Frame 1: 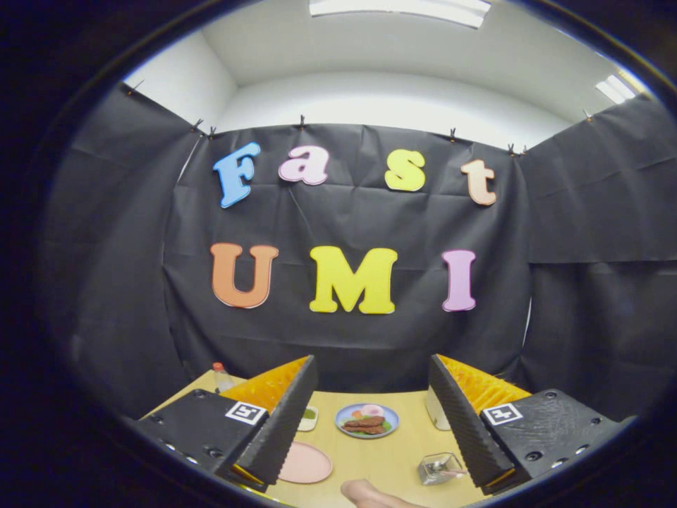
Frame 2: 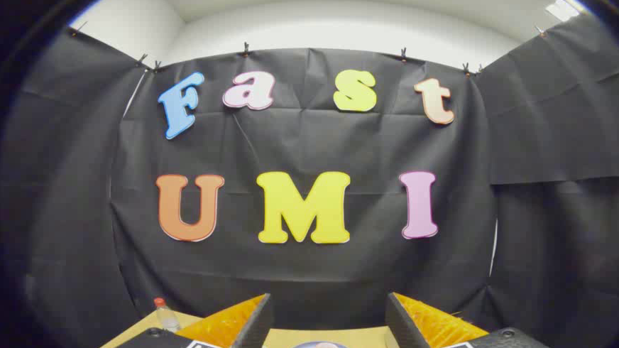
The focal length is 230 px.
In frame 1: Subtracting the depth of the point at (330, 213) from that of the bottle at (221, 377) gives -0.458 metres.
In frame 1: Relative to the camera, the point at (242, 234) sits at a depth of 0.977 metres.
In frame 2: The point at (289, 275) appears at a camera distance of 0.785 metres.
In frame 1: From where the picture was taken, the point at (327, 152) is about 1.053 metres away.
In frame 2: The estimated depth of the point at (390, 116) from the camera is 0.948 metres.
